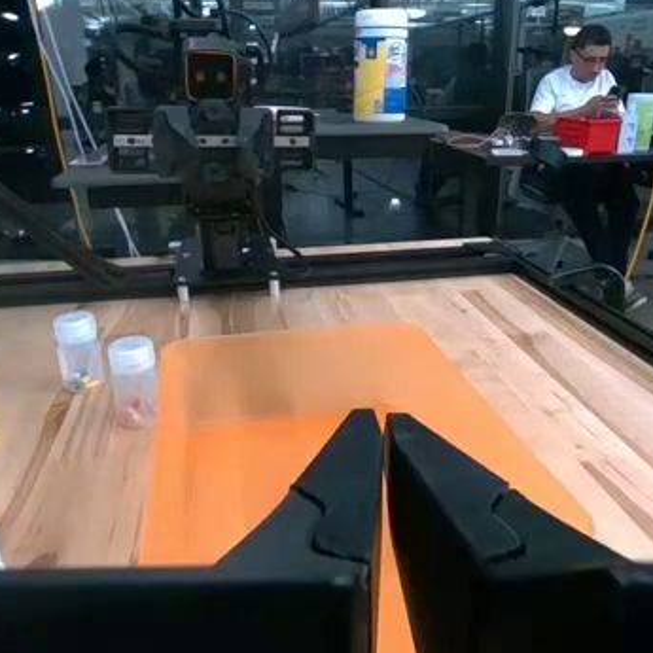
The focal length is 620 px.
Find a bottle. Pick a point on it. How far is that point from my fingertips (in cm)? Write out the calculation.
Where the fingertips would meet: pixel (389, 433), depth ~ 10.9 cm
Bottle: pixel (82, 368), depth ~ 51.2 cm
Ahead = object depth - fingertip depth = 51.2 - 10.9 = 40.3 cm
Right of the fingertips ~ -21.8 cm
Down from the fingertips ~ 1.4 cm
Total distance = sqrt(ahead**2 + right**2 + down**2) = sqrt(40.3**2 + (-21.8)**2 + 1.4**2) = 45.8 cm
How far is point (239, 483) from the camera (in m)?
0.39
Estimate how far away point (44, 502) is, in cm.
37.6
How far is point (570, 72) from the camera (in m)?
2.78
